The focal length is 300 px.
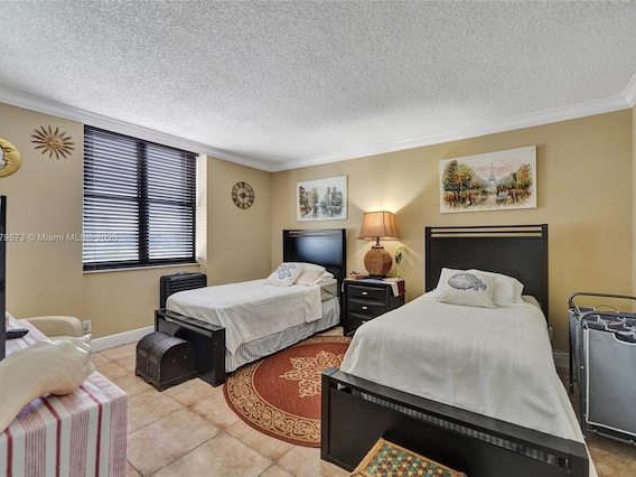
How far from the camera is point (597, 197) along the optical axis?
9.04ft

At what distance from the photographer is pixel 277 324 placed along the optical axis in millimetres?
3256

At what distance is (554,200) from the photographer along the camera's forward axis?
2.96 meters

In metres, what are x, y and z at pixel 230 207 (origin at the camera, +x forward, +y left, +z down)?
(4.73, 1.33, -0.47)

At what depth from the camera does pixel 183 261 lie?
4322 mm

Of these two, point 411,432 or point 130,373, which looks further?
point 130,373

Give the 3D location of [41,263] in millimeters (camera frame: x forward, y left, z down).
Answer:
(3076, 2659, 244)

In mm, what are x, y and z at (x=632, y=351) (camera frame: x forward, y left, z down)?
(1695, -1850, 662)

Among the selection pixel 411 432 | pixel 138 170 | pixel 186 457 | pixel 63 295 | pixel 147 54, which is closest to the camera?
pixel 411 432

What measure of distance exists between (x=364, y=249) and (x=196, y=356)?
249cm

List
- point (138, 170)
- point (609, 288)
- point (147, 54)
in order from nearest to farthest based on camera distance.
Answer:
point (147, 54) → point (609, 288) → point (138, 170)

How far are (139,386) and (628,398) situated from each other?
3497 millimetres

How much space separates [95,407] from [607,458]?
2.59m

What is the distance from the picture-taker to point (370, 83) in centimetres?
254

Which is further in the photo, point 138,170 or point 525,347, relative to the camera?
point 138,170

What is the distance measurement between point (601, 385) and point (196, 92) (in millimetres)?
3723

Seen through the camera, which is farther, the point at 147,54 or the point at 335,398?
the point at 147,54

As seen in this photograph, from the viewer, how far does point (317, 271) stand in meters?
4.13

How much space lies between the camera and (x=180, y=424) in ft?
6.99

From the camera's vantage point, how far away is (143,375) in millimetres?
2788

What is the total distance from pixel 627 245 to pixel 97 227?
212 inches

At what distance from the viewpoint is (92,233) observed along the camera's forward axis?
3.52 meters

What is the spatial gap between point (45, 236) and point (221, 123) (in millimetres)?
2057
